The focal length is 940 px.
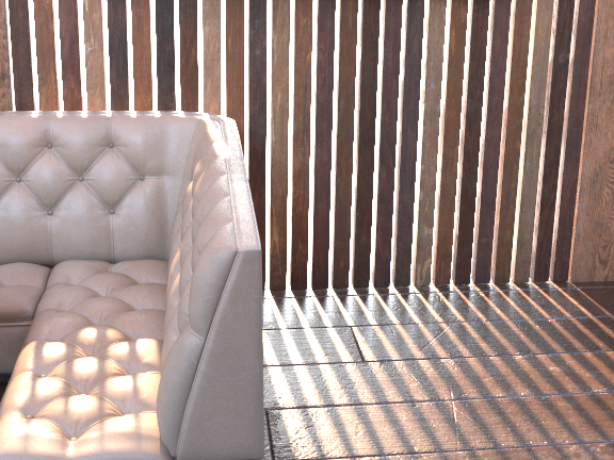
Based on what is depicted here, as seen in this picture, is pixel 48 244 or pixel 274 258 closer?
pixel 48 244

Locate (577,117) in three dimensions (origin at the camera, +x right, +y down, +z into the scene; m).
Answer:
(1.23, -0.51, 4.21)

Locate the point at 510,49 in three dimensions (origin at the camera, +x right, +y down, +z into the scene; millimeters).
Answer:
(899, -799, 4104)

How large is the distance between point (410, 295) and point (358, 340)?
1.76ft

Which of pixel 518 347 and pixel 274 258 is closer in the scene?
pixel 518 347

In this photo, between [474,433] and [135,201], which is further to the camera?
[135,201]

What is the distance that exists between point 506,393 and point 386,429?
53 cm

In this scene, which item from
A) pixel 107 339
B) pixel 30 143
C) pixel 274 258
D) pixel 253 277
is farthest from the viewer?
pixel 274 258

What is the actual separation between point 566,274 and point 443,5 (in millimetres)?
1426

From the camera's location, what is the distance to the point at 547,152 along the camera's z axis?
4.25 meters

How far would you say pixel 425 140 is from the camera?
164 inches

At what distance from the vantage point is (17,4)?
12.4ft

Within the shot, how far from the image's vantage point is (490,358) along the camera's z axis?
3.72 meters

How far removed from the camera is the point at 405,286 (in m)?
4.39

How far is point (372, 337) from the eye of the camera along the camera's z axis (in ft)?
12.7

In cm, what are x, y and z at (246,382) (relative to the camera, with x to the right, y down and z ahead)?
(-16, 40, 250)

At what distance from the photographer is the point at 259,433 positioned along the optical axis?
256 centimetres

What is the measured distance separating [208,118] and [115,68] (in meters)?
0.46

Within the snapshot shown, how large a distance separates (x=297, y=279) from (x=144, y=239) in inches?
32.1

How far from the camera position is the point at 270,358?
12.1 feet

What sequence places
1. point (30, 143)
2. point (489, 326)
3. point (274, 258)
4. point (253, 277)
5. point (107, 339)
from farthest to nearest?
1. point (274, 258)
2. point (489, 326)
3. point (30, 143)
4. point (107, 339)
5. point (253, 277)

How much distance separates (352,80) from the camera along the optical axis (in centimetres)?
404

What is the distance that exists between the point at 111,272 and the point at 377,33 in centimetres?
149
